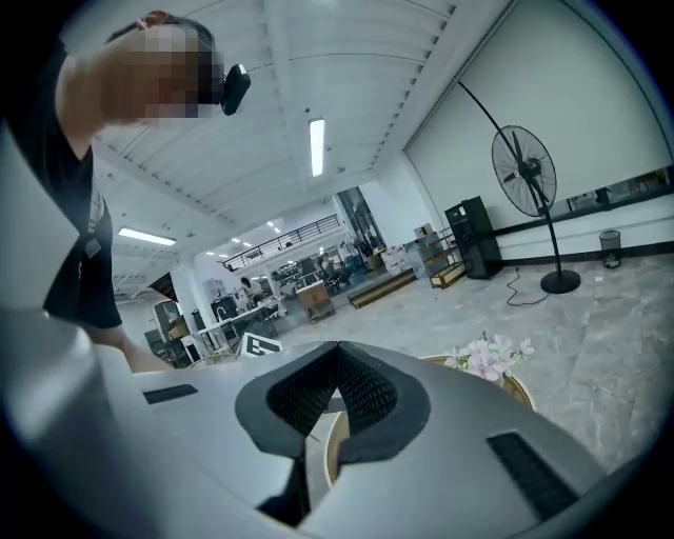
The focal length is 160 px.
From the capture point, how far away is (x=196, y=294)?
3.312 m

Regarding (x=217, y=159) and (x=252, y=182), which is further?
(x=252, y=182)

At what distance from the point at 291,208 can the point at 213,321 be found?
3.651 m

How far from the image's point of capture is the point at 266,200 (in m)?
3.423

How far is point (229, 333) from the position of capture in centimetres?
350.3

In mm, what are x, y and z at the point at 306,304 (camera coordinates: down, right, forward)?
(893, -705, 3522)

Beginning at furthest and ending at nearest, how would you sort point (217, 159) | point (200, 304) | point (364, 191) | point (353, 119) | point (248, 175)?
point (364, 191) → point (200, 304) → point (248, 175) → point (353, 119) → point (217, 159)

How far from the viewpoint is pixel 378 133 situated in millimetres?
2556

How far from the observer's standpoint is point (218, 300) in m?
3.745

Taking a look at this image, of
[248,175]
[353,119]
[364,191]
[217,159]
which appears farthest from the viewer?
[364,191]

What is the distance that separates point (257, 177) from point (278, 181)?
513 mm

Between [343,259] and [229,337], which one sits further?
[343,259]

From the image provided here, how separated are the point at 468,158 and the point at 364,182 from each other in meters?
2.710

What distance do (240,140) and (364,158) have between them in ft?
9.075

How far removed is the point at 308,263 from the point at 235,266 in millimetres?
2776

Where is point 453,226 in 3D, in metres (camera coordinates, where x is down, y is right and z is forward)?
(-0.571, 1.692, 1.986)

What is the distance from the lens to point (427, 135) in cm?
216.8

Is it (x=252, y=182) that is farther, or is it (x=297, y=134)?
(x=252, y=182)

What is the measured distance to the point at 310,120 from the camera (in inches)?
59.67

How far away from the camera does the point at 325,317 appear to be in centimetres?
355.5

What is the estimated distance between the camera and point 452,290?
79.83 inches

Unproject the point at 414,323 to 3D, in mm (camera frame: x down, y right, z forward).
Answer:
(697, 920, 1732)

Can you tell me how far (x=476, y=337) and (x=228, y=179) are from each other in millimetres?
3841
